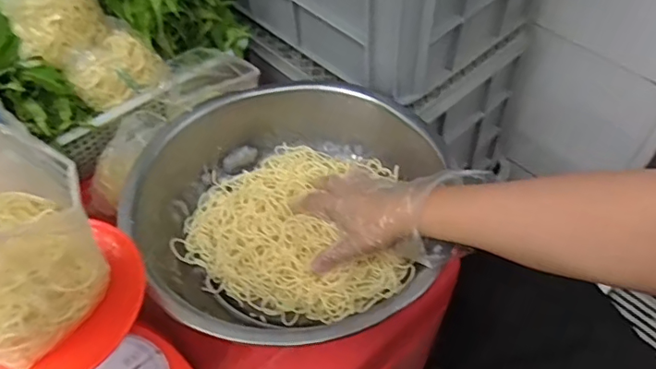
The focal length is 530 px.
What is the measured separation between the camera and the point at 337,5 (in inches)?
26.46

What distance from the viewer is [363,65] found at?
0.71 metres

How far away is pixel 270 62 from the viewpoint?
0.83 metres

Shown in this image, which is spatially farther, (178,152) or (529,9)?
(529,9)

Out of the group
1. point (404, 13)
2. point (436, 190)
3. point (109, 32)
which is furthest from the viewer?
point (109, 32)

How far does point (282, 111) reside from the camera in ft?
2.36

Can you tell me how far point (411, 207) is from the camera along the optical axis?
19.66 inches

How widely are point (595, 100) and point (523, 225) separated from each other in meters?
0.56

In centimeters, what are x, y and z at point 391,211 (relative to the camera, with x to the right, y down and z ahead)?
(6.2, 2.7, 51.4)

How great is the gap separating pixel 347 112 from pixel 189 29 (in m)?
0.25

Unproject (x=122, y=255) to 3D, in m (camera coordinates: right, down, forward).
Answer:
(-0.187, 0.065, 0.481)

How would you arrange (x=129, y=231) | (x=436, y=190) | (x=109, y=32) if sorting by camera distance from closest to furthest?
(x=436, y=190) < (x=129, y=231) < (x=109, y=32)

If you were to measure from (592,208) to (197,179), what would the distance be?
475mm

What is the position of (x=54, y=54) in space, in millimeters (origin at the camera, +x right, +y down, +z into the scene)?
(-340, -162, 657)

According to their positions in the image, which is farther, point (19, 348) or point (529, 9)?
point (529, 9)

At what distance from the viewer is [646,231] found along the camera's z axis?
35.9 cm

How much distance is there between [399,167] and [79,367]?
43.5 centimetres

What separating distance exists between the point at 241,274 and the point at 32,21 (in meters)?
0.40

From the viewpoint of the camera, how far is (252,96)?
69.7 centimetres

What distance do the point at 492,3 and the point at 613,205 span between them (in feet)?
1.44

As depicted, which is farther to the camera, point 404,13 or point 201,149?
point 201,149

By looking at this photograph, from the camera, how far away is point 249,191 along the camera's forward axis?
683 mm

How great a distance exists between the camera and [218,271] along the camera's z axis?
61.7 centimetres
